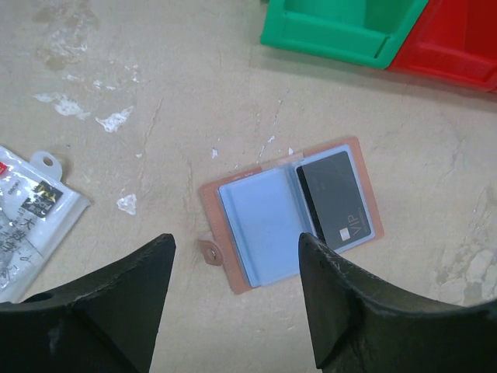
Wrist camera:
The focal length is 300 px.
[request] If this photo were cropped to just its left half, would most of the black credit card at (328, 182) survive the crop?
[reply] no
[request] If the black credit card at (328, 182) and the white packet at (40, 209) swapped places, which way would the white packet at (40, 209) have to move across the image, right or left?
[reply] right
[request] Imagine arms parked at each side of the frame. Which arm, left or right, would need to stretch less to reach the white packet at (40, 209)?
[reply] left
